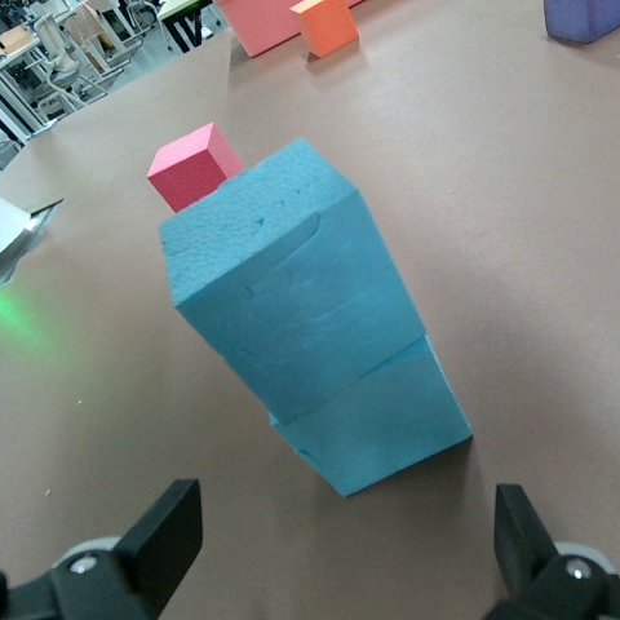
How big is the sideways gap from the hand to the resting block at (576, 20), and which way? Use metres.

0.171 to the right

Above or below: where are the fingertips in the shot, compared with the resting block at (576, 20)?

below

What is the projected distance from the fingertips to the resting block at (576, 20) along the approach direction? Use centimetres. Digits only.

27.7

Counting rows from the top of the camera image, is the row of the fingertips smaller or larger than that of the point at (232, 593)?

smaller

